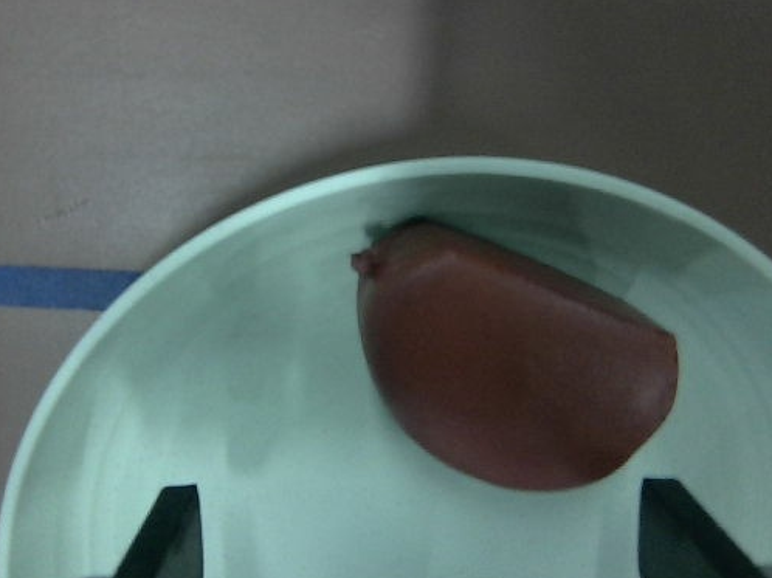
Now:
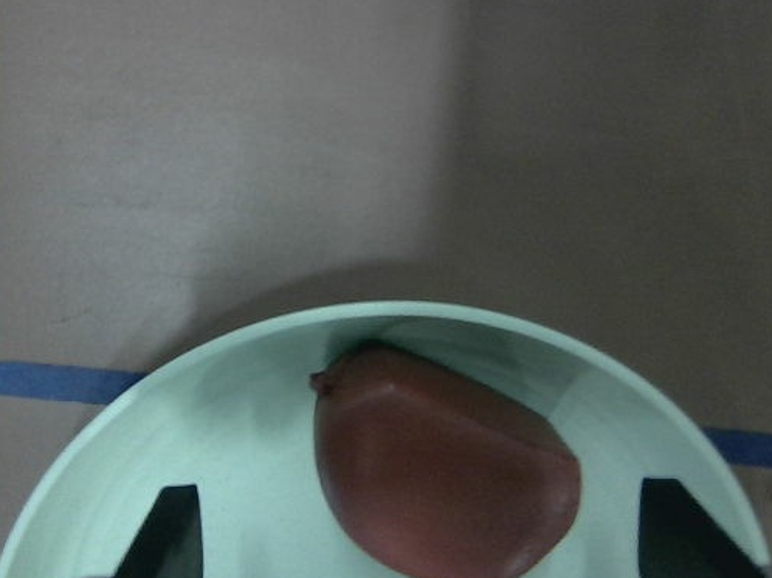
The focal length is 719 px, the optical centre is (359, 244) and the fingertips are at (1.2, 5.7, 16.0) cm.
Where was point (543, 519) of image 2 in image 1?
[636, 406]
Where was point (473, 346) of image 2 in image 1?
[534, 218]
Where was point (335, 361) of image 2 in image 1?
[378, 241]
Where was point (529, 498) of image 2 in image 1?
[617, 380]
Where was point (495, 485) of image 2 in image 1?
[573, 368]
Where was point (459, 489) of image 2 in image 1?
[536, 373]
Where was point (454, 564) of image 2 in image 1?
[531, 462]
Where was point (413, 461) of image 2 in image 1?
[479, 342]
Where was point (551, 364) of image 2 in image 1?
[624, 236]
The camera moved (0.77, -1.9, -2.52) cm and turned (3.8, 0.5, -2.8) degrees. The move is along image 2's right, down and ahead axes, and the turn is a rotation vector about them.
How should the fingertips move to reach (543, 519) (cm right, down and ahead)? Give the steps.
Match in image 1: (636, 406)
Lens distortion: small
Corrected for the turn = (636, 406) rotated by (-3.8, -0.5, 2.8) degrees = (624, 470)
Parallax in x = 624 - 543 = 81 px
Pixels from centre = 624 - 359 = 265 px
Depth = (focal length · move right - pixels from centre · move ahead) / parallax = (719 · 0.77 - 265 · (-2.52)) / 81 = (553.63 - (-667.8)) / 81 = 1221.43 / 81 = 15.1 cm
Right of the camera = (x - centre x) · depth / focal length = (543 - 359) · 15.1 / 719 = 3.9 cm
Down from the camera = (y - centre y) · depth / focal length = (519 - 244) · 15.1 / 719 = 5.8 cm
Offset = (right, down, depth) - fingertips = (3.9, 5.8, 15.1) - (1.2, 5.7, 16.0) = (2.7, 0.1, -0.9) cm
Is that point where the fingertips would close? maybe
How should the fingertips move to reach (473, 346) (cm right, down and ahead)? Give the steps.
Match in image 1: (534, 218)
Lens distortion: small
Corrected for the turn = (534, 218) rotated by (-3.8, -0.5, 2.8) degrees = (527, 274)
Parallax in y = 274 - 346 = -72 px
Pixels from centre = 274 - 244 = 30 px
Depth = (focal length · move down - pixels from centre · move ahead) / parallax = (719 · (-1.9) - 30 · (-2.52)) / (-72) = (-1366.1 - (-75.6)) / (-72) = -1290.5 / (-72) = 17.9 cm
Right of the camera = (x - centre x) · depth / focal length = (473 - 359) · 17.9 / 719 = 2.8 cm
Down from the camera = (y - centre y) · depth / focal length = (346 - 244) · 17.9 / 719 = 2.5 cm
Offset = (right, down, depth) - fingertips = (2.8, 2.5, 17.9) - (1.2, 5.7, 16.0) = (1.6, -3.2, 1.9) cm
Is that point where the fingertips would close? no
